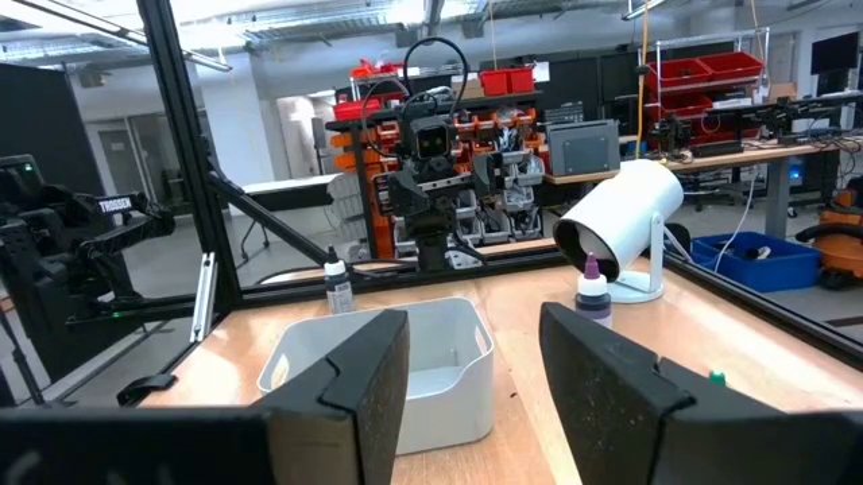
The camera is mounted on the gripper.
**From the wrist camera, does the small bottle @ (591, 297) show up left or right of the gripper?**
Relative to the gripper, the small bottle @ (591, 297) is on the right.

**how far till the fingertips are even with the small bottle @ (591, 297)**
In the gripper's forward direction, the gap from the tips to the small bottle @ (591, 297) measures 11.2 inches.

